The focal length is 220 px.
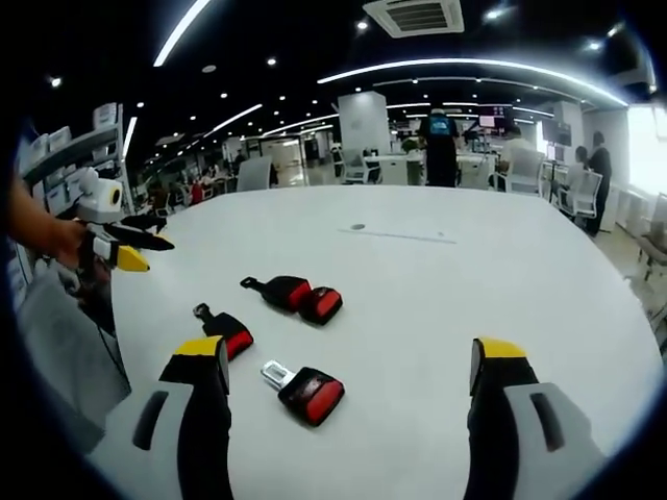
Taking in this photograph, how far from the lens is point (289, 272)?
0.43 meters

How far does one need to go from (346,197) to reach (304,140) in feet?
18.39

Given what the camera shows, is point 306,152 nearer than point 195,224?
No

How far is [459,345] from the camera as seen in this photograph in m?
0.22

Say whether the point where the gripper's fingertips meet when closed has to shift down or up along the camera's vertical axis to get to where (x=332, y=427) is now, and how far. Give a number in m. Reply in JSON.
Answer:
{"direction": "down", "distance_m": 0.106}

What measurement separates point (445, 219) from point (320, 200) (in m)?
0.57

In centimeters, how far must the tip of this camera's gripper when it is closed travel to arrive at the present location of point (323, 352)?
13.6

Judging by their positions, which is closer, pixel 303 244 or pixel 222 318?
pixel 222 318

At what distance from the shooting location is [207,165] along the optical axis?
535.4 cm

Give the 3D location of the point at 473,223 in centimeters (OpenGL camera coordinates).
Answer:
(38.9, 6.7, -55.6)

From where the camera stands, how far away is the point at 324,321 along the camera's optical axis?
0.29 meters

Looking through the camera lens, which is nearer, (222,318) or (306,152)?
(222,318)

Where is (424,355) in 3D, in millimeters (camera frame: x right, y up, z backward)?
(97, -125, -217)

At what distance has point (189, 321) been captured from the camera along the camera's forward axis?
302 mm

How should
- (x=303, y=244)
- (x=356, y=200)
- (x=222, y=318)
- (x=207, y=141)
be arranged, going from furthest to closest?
(x=207, y=141)
(x=356, y=200)
(x=303, y=244)
(x=222, y=318)

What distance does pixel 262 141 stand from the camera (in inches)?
220.33

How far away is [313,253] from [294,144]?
619.5 centimetres

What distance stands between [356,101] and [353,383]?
5.26 meters

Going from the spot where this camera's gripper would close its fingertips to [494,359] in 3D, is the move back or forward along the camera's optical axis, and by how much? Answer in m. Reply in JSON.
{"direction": "back", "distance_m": 0.055}

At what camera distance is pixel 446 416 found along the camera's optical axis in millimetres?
142

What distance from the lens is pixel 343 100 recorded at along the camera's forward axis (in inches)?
167.54

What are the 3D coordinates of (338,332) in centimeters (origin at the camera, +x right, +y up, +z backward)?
(-0.2, -11.2, -27.2)

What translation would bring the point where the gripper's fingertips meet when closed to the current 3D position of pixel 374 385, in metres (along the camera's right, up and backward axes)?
(0.032, -0.082, -0.067)

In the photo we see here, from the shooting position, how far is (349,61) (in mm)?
3356

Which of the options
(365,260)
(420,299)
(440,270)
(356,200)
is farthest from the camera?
(356,200)

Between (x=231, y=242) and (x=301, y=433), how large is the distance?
59.9 centimetres

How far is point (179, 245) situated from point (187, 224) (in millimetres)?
401
